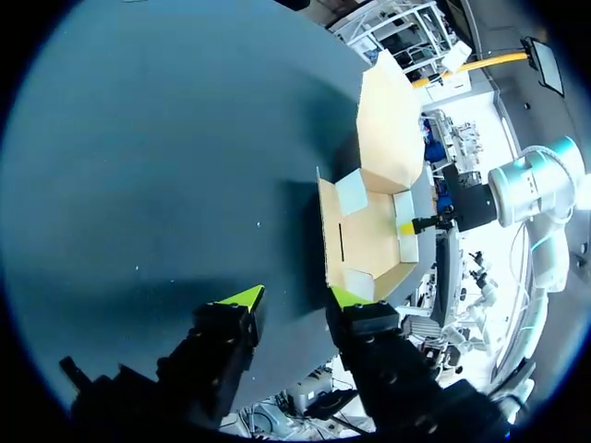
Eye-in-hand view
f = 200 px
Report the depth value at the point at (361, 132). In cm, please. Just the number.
17
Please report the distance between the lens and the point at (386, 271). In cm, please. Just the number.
29
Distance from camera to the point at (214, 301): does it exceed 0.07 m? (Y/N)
Y.
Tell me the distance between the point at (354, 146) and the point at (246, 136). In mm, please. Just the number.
179
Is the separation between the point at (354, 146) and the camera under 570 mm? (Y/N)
Y.
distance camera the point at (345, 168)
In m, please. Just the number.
0.25
